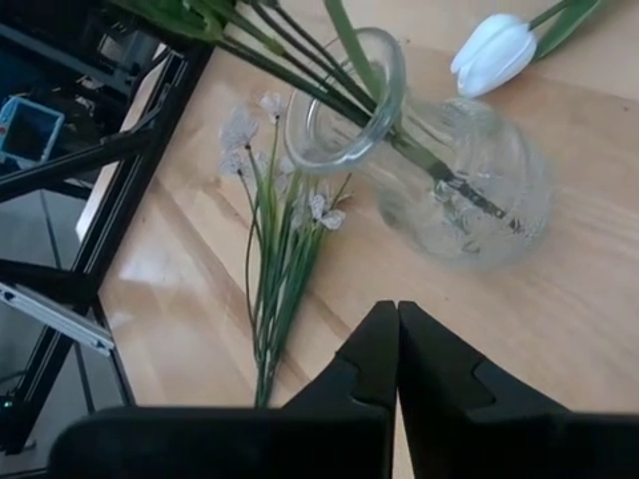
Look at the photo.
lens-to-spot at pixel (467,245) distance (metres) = 0.182
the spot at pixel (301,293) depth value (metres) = 0.319
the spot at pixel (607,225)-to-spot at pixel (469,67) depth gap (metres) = 0.041
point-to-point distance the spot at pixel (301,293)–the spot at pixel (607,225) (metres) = 0.202
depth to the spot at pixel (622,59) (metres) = 0.200
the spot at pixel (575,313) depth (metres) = 0.189
